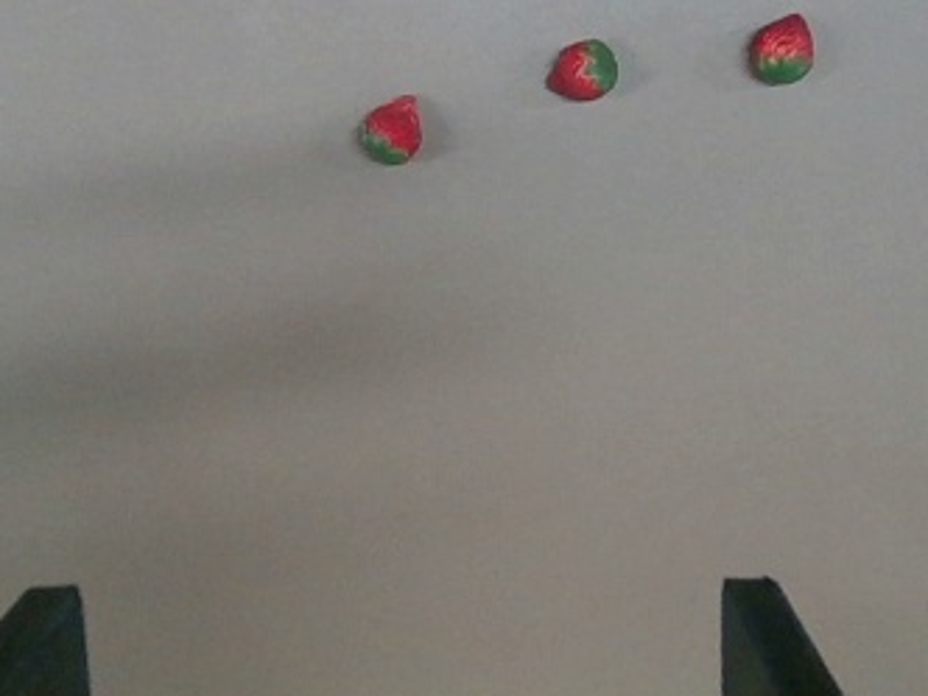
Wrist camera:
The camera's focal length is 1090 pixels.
The lateral and vertical move bringing the gripper in line with the strawberry @ (392, 127) is 0.029m left and 0.052m up.
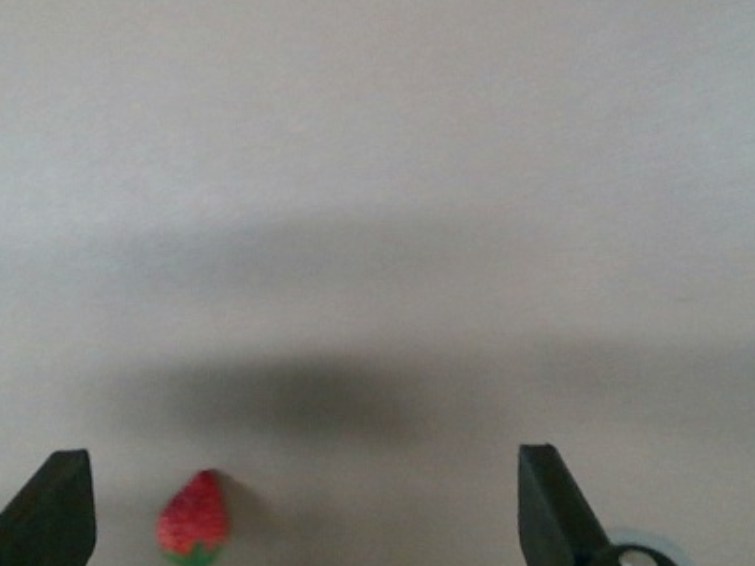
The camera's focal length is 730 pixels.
The lateral and vertical move bringing the gripper in line with the red strawberry is 0.059m left and 0.104m down.
